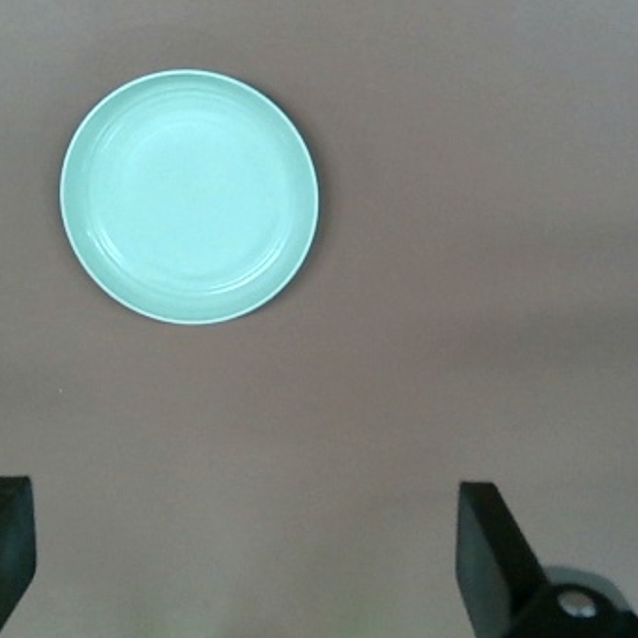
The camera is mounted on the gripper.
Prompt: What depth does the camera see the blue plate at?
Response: 22.5 inches.

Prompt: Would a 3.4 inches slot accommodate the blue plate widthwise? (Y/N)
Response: N.

